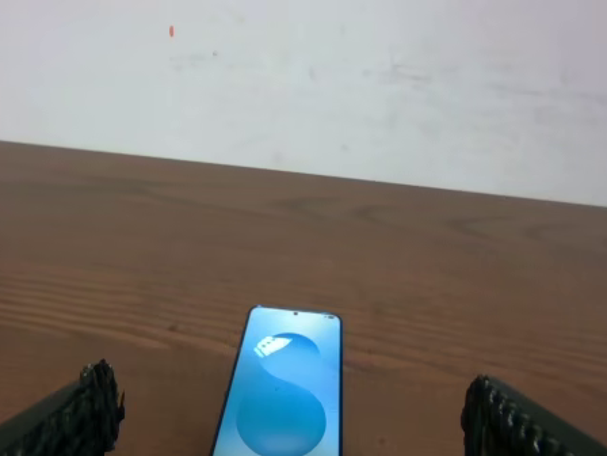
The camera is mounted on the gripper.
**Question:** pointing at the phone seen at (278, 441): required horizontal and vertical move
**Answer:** 0.3 inches to the left and 5.7 inches down.

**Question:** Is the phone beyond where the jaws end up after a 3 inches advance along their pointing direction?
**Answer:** Yes.

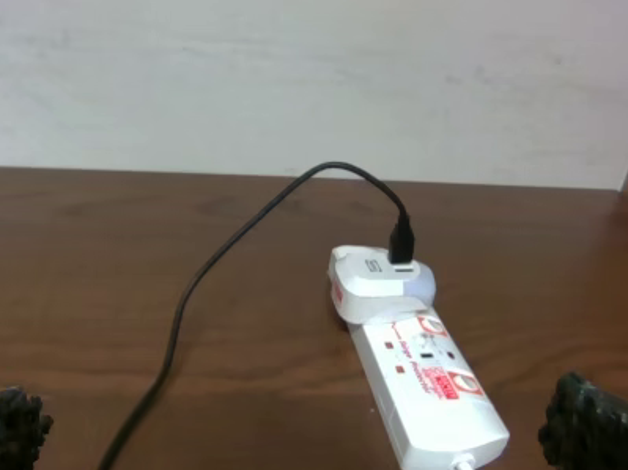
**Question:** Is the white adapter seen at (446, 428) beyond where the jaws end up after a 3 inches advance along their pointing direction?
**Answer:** Yes.

